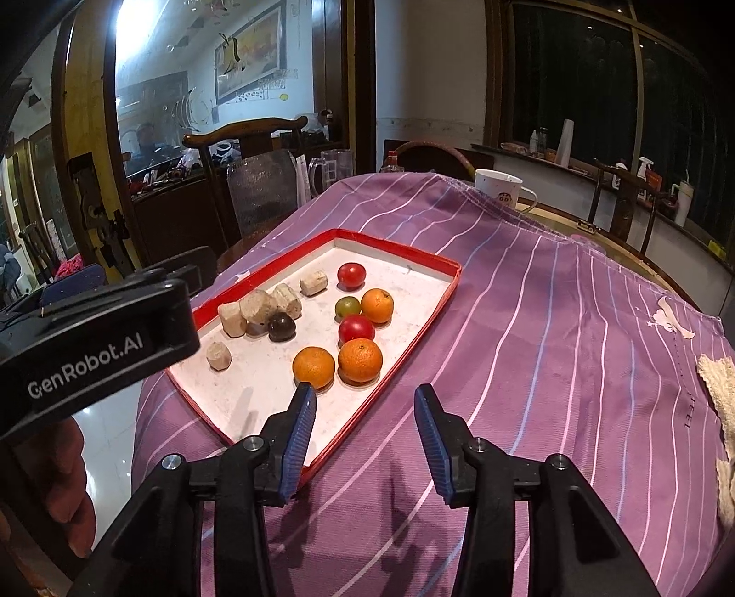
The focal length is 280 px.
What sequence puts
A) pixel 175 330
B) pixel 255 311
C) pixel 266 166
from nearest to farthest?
pixel 175 330 → pixel 255 311 → pixel 266 166

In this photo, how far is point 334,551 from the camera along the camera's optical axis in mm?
128

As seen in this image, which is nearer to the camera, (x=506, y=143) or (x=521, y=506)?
(x=521, y=506)

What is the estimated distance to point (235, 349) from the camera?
261mm

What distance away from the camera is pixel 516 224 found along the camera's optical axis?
0.494 m

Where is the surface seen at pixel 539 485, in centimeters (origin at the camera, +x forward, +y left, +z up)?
(6.0, -5.2, -5.0)

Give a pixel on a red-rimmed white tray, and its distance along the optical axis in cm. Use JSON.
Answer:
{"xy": [452, 285], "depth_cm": 28.9}

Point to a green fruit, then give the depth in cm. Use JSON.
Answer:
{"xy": [347, 306], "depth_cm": 28.0}

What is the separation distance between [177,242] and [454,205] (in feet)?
3.583

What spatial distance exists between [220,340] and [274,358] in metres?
0.073

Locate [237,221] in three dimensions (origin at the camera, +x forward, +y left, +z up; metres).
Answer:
(0.734, 0.364, 0.279)

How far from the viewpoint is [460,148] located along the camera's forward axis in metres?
1.461

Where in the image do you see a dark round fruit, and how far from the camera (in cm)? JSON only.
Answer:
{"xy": [280, 325], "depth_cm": 26.1}

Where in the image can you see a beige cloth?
[720, 390]

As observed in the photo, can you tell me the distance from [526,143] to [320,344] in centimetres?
175.7

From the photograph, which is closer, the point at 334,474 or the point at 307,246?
the point at 334,474

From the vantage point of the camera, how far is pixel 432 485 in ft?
0.533

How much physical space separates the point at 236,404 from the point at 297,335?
3.70 inches

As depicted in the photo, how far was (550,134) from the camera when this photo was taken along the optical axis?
3.589ft

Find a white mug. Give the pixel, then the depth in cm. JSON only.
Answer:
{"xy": [499, 191], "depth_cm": 46.7}

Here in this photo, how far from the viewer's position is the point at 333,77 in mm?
1203

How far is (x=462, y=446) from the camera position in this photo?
7.7cm
